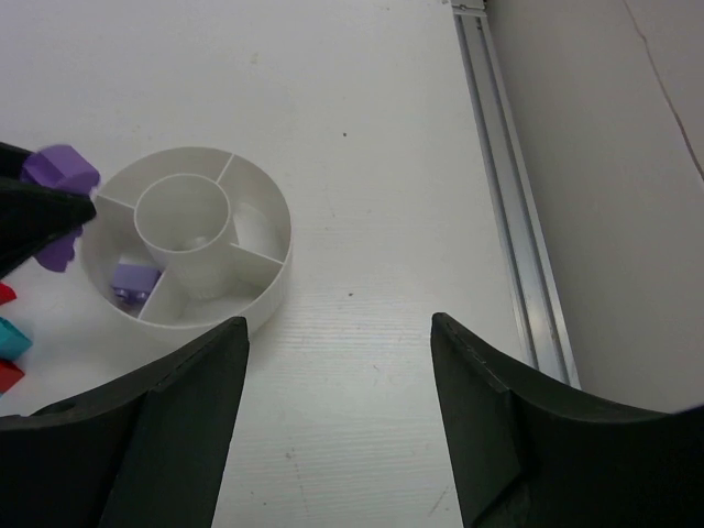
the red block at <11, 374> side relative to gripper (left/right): left
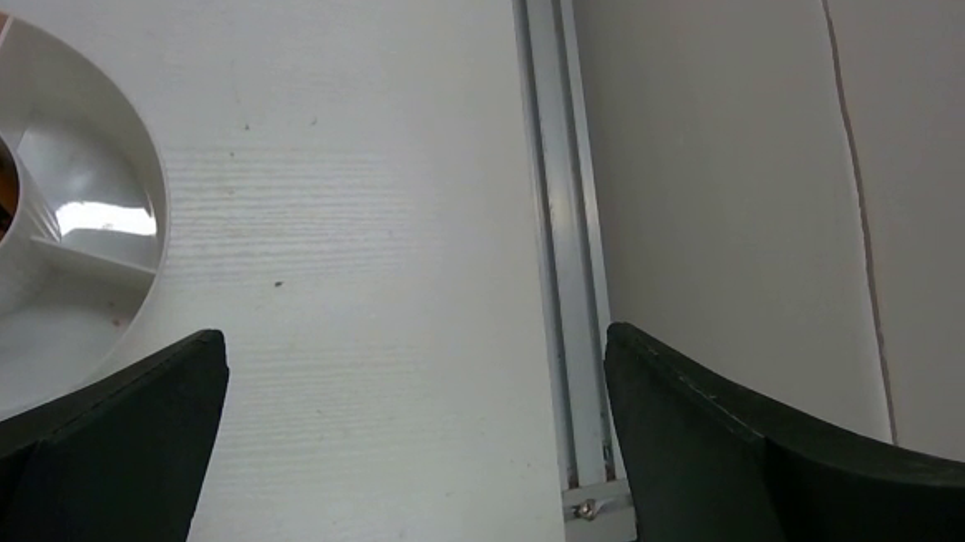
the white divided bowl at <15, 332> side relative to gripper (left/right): left
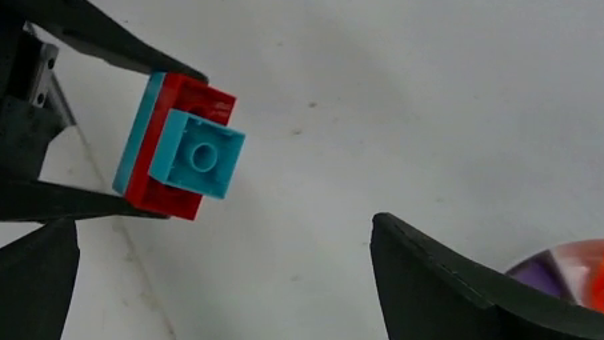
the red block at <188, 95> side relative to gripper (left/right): left
